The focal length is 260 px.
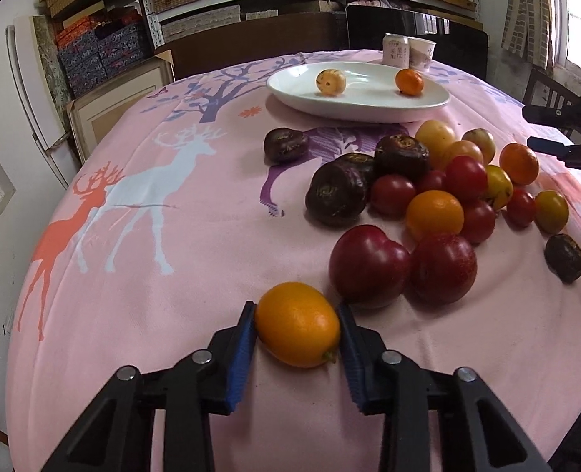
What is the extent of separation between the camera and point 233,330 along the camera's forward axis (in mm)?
97

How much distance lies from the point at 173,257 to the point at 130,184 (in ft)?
0.44

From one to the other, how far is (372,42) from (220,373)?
1401 mm

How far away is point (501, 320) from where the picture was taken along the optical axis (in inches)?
3.73

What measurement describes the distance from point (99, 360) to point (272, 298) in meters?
0.12

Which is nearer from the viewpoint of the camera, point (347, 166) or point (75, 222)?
point (347, 166)

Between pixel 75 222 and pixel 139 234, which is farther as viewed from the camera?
pixel 75 222

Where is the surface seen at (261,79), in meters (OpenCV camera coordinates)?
(-0.060, -0.316, 0.448)

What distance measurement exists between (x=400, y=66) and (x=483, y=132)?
0.41 m

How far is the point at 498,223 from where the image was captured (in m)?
0.15

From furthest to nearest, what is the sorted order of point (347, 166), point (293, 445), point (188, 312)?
1. point (347, 166)
2. point (188, 312)
3. point (293, 445)

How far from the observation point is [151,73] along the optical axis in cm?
91.7

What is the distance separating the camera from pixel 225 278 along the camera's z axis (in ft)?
0.48

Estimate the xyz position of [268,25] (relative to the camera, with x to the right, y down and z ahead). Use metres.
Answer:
(-0.110, -1.012, 0.921)

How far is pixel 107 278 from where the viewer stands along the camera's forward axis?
14.9 cm

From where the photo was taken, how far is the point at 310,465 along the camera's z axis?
7.5cm

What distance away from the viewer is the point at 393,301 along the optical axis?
127mm

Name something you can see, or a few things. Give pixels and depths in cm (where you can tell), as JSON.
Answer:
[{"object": "yellow-orange fruit", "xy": [298, 326], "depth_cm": 9.6}, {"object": "white plate", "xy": [358, 109], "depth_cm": 22.5}, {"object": "tangerine", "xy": [409, 82], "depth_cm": 29.8}, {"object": "small yellow fruit", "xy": [331, 82], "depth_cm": 28.8}, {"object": "chair", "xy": [534, 84]}]
